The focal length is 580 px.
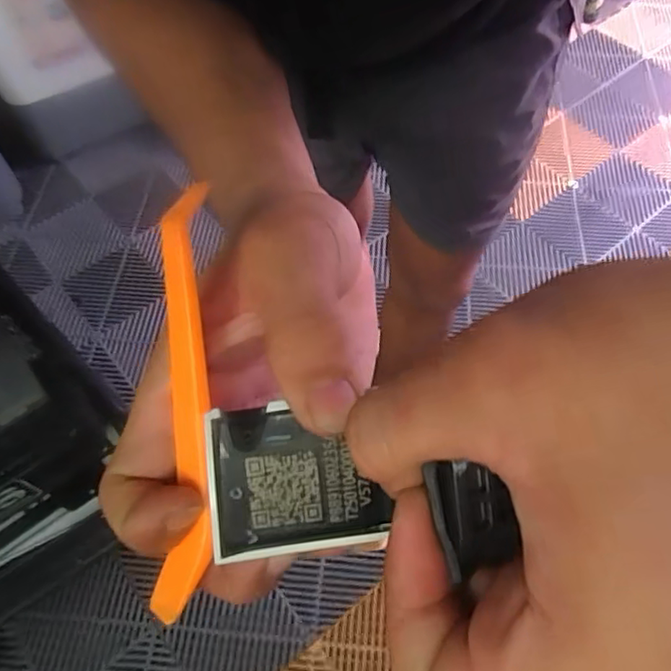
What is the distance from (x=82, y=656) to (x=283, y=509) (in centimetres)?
105.0

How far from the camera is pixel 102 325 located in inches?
52.29

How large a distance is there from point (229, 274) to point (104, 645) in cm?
104.6

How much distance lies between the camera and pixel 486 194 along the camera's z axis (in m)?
0.601

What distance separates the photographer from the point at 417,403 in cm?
12.0

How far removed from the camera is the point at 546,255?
4.789 feet

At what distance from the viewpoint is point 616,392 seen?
105 millimetres

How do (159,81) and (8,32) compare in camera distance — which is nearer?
(159,81)

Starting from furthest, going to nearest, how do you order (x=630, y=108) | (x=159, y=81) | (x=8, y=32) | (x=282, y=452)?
(x=630, y=108), (x=8, y=32), (x=159, y=81), (x=282, y=452)

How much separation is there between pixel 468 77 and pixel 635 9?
187.2cm

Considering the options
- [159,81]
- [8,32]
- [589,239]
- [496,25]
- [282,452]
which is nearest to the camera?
[282,452]

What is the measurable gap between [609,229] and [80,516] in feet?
4.448

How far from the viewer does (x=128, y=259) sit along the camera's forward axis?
4.683 ft

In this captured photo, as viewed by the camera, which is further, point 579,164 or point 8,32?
point 579,164

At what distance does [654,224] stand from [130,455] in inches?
62.45

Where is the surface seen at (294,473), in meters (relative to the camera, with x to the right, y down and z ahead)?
(-0.012, 0.039, 0.165)

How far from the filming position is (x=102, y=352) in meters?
1.290

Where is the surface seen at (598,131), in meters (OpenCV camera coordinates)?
(0.753, -0.584, 1.653)

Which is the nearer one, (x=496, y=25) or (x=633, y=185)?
(x=496, y=25)

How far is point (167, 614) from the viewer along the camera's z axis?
17.3cm

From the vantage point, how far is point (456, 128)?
552 mm

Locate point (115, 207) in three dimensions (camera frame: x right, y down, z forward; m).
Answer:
(-0.563, -0.328, 1.478)

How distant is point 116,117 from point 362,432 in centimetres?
165.9
